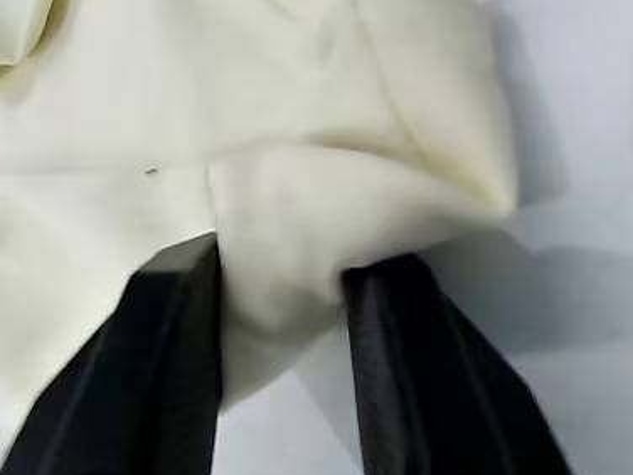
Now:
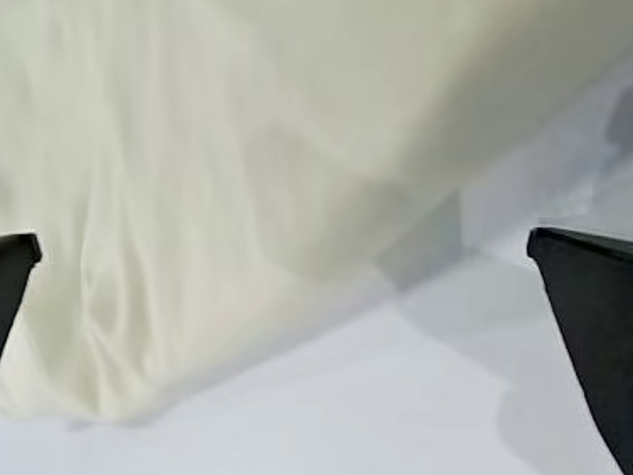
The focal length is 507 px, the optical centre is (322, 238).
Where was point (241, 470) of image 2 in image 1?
out of view
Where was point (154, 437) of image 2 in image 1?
out of view
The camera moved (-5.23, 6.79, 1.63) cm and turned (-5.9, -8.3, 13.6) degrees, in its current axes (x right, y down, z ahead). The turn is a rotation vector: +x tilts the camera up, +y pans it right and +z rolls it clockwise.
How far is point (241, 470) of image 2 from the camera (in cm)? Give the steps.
Same point in image 1: out of view, so can't triangulate
Depth ≈ 17.2 cm
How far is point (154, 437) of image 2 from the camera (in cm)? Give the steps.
Same point in image 1: out of view, so can't triangulate
Depth ≈ 21.0 cm
